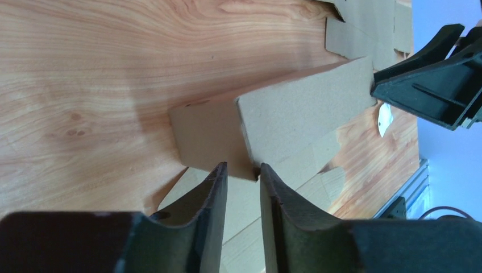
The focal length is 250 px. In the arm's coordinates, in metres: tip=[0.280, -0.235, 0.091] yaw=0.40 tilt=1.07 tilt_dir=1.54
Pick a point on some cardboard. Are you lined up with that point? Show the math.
Cardboard: pixel (246, 128)
Where the gripper would land, going straight down: (242, 167)
Error right in the picture ≈ -0.003 m
Error up in the picture ≈ 0.023 m
Picture right, in the arm's axes = (cos(yaw), sin(yaw)) = (cos(0.40), sin(0.40)) = (0.921, 0.389)
Picture up, in the arm's axes = (-sin(yaw), cos(yaw)) = (-0.389, 0.921)
Move = error right · picture right + error up · picture up = -0.003 · (0.921, 0.389) + 0.023 · (-0.389, 0.921) = (-0.012, 0.020) m
Goal = tip + move = (0.280, -0.235) + (-0.012, 0.020) = (0.268, -0.215) m
Length of the move = √((-0.012)² + 0.020²) = 0.023 m
Lined up (within 0.02 m)? 0.023 ≥ 0.02, so no
